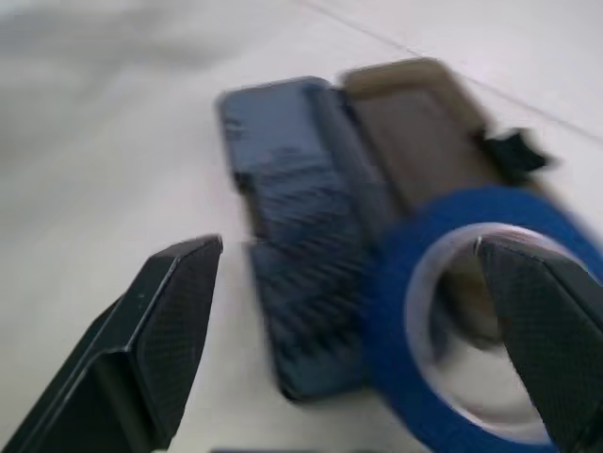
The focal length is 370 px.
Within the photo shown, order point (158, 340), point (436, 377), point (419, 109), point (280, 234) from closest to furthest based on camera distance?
point (158, 340)
point (436, 377)
point (280, 234)
point (419, 109)

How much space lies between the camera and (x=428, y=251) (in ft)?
0.470

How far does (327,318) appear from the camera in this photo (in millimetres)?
159

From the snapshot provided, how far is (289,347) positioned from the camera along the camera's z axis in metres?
0.152

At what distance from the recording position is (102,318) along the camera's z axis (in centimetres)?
6.2

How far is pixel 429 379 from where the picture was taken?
12.5cm

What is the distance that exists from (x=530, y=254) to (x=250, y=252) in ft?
0.426

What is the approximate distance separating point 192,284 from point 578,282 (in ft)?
0.246

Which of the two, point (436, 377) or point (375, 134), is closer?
point (436, 377)

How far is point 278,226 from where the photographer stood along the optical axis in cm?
19.2

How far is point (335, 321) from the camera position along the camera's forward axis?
0.158m

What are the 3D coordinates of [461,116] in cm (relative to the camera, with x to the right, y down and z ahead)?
(10.9, -7.4, 24.8)

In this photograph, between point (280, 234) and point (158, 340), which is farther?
point (280, 234)

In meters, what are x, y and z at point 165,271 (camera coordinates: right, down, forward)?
(-0.025, 0.008, 0.070)

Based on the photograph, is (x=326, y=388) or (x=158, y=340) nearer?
(x=158, y=340)

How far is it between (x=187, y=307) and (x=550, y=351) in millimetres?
72

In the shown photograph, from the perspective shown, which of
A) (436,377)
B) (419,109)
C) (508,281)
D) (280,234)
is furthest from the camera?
(419,109)

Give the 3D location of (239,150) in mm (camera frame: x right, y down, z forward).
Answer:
(-35, -46, 224)

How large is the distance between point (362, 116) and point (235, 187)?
0.099 m

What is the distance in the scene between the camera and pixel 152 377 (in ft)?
0.201

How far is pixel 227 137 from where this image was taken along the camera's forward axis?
9.15 inches

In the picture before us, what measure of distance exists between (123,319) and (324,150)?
18.0 cm
